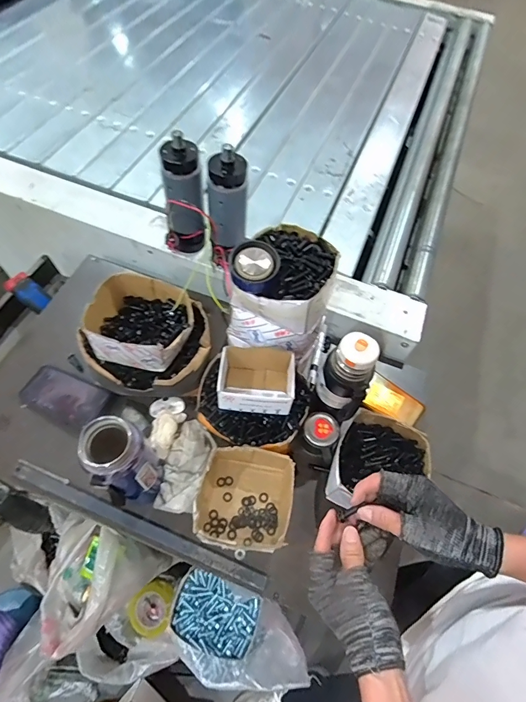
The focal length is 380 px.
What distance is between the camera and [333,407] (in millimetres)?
651

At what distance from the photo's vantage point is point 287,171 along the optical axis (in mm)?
982

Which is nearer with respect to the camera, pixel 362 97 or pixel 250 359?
pixel 250 359

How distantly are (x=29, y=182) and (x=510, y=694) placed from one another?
115.0cm

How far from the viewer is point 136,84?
3.807ft

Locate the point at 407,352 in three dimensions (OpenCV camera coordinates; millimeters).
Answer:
(295, 4, 781)

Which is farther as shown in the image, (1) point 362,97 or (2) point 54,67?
(1) point 362,97

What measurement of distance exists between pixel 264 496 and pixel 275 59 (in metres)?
1.471

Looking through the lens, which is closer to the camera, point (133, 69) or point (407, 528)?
point (407, 528)

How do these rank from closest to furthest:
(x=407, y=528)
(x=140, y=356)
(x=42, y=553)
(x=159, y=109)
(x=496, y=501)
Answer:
(x=407, y=528)
(x=140, y=356)
(x=42, y=553)
(x=159, y=109)
(x=496, y=501)

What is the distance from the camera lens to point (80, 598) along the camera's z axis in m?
0.768

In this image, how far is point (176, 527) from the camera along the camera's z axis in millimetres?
618

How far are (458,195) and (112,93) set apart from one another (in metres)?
1.911

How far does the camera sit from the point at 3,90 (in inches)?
42.51

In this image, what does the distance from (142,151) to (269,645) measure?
3.933 feet

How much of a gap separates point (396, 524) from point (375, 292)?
0.509 meters

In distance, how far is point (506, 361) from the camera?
194.5 centimetres

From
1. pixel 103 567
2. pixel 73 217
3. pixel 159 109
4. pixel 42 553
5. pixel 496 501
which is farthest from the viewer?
pixel 496 501

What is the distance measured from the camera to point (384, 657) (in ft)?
1.177

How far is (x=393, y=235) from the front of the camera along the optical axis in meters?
0.903

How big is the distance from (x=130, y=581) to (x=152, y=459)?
0.354m

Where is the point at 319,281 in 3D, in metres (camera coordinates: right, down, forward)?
(0.082, -0.101, 0.557)

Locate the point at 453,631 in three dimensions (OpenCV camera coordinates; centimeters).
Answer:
(20.1, 29.6, 40.3)
